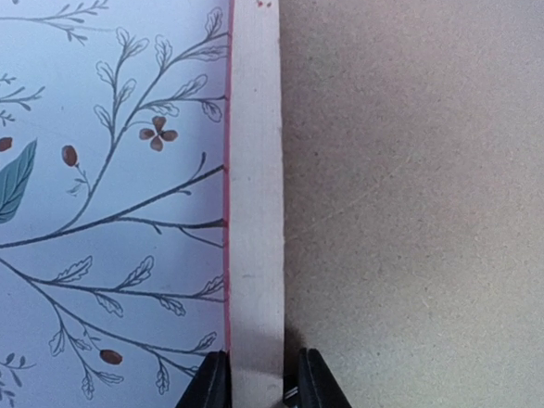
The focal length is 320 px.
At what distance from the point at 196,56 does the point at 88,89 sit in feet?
0.138

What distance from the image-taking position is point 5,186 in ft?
0.283

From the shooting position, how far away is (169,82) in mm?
103

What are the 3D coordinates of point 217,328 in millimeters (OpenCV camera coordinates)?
(-18, 42, 101)

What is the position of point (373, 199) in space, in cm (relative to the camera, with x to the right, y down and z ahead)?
(3.6, -0.1, 10.8)

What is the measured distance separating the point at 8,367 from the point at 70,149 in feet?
0.291

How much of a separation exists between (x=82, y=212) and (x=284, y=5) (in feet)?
0.355

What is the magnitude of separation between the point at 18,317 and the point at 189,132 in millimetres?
94

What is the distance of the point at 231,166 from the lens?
8.5 centimetres

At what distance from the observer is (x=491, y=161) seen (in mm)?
120

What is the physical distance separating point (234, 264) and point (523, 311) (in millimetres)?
152

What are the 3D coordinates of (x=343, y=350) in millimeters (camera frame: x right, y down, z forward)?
(26, 52, 104)

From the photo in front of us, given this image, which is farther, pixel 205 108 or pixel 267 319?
pixel 205 108

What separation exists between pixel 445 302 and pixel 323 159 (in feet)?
0.254

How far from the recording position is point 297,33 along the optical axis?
0.108m

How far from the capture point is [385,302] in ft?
0.352

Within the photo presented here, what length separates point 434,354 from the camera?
11.1cm

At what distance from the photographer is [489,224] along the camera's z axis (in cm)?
11.8

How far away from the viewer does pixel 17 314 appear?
3.29 inches
